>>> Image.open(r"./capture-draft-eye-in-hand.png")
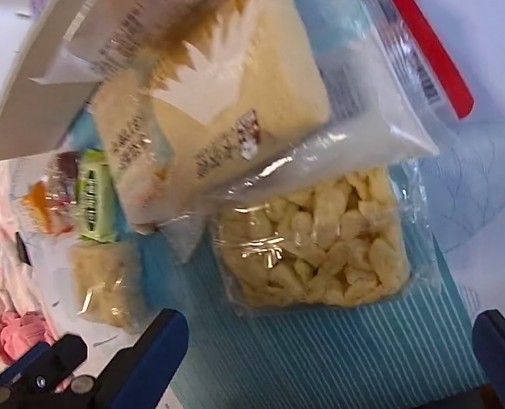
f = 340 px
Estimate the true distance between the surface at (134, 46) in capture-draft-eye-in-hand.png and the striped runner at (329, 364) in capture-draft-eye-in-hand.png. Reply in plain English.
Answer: Straight-line distance, the surface at (134, 46) in capture-draft-eye-in-hand.png to the striped runner at (329, 364) in capture-draft-eye-in-hand.png: 8.0 in.
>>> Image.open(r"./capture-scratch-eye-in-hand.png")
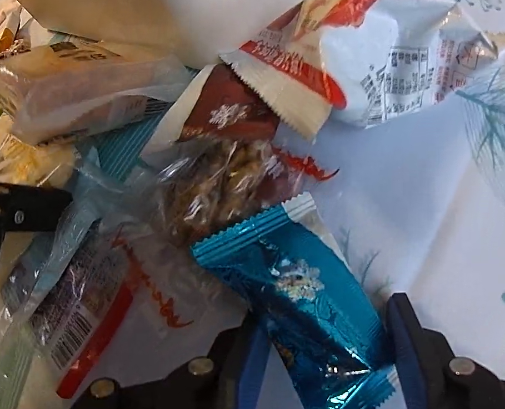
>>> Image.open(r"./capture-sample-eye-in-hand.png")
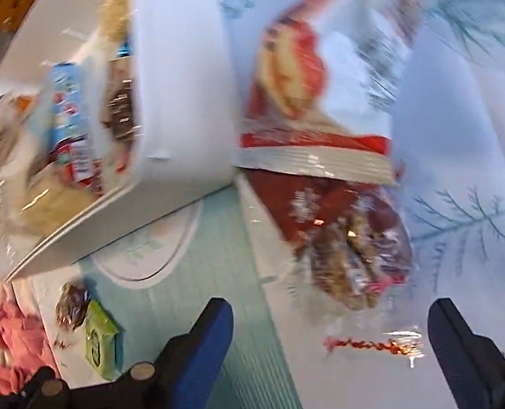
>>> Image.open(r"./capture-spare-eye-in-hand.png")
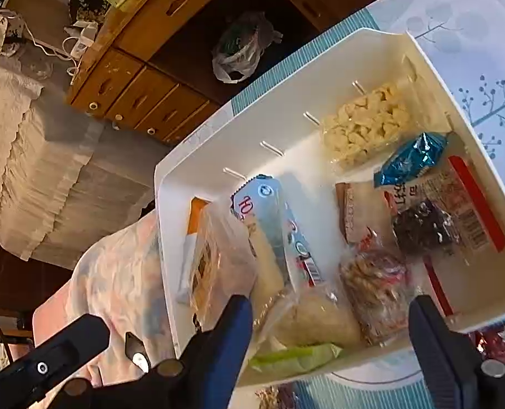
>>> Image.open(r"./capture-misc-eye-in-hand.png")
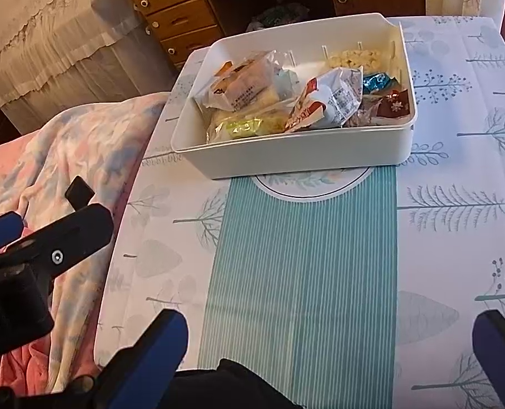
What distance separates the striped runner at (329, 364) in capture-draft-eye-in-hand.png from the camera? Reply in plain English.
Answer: The z-distance from the camera to the striped runner at (329, 364) in capture-draft-eye-in-hand.png is 7.2 in.
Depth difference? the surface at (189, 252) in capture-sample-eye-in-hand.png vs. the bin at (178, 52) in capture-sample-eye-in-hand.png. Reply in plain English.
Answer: Subtracting the depth of the bin at (178, 52) in capture-sample-eye-in-hand.png from that of the surface at (189, 252) in capture-sample-eye-in-hand.png gives 3.1 in.
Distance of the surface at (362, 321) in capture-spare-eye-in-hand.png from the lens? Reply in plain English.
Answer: From where the picture was taken, the surface at (362, 321) in capture-spare-eye-in-hand.png is about 9.9 in away.
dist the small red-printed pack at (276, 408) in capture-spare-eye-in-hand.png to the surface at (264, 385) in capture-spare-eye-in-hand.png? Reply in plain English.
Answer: Going straight from the small red-printed pack at (276, 408) in capture-spare-eye-in-hand.png to the surface at (264, 385) in capture-spare-eye-in-hand.png covers 3.2 in.
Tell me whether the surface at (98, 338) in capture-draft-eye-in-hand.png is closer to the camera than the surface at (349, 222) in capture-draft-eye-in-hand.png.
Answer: no
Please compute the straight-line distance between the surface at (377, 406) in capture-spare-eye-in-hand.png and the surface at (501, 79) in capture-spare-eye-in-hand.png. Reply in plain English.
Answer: Measured point to point, the surface at (377, 406) in capture-spare-eye-in-hand.png and the surface at (501, 79) in capture-spare-eye-in-hand.png are 12.9 in apart.
